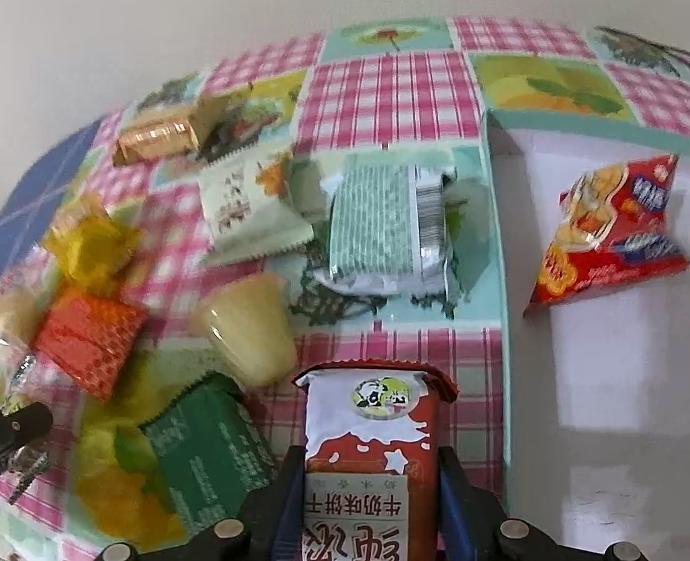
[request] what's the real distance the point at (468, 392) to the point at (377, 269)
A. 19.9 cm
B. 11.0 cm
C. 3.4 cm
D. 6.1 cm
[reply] D.
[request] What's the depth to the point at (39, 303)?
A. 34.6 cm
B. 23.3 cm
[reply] B.
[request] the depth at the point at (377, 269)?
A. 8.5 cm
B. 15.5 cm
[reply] B.
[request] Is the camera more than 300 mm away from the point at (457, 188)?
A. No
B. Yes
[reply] A.
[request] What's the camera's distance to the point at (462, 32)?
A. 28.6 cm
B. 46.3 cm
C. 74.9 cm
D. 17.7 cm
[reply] A.
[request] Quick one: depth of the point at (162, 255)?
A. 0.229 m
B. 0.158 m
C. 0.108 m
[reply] A.
